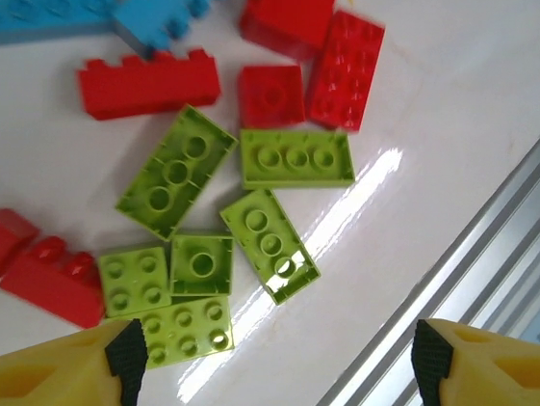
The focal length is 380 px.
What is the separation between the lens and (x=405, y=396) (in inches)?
10.07

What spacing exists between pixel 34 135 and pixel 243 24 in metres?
0.124

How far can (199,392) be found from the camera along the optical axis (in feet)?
0.731

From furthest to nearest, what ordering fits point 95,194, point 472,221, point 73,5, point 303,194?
point 472,221
point 303,194
point 95,194
point 73,5

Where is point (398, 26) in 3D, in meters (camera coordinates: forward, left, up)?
(0.236, -0.081, 0.112)

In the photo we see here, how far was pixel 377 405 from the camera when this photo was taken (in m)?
0.251

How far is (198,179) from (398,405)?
201 millimetres

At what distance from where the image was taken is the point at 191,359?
19.9 centimetres

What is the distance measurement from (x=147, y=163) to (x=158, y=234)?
0.116ft

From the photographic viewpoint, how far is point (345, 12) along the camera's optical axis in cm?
21.0

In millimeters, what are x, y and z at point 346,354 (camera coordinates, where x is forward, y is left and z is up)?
(244, -49, -97)

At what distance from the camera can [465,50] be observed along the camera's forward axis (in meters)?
0.250

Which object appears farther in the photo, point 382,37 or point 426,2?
point 426,2

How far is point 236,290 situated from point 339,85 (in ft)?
0.430

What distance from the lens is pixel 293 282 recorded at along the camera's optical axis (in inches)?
8.72

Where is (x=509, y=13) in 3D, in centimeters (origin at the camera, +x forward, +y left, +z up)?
(25.6, -16.5, 13.0)

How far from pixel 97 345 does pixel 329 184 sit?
158mm

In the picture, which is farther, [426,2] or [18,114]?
[426,2]

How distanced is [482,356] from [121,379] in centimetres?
7.3

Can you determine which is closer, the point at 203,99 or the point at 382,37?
the point at 203,99

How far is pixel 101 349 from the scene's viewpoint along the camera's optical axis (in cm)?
7.5

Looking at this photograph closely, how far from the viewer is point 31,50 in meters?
0.189

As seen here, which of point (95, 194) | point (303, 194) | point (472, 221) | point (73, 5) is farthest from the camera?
point (472, 221)
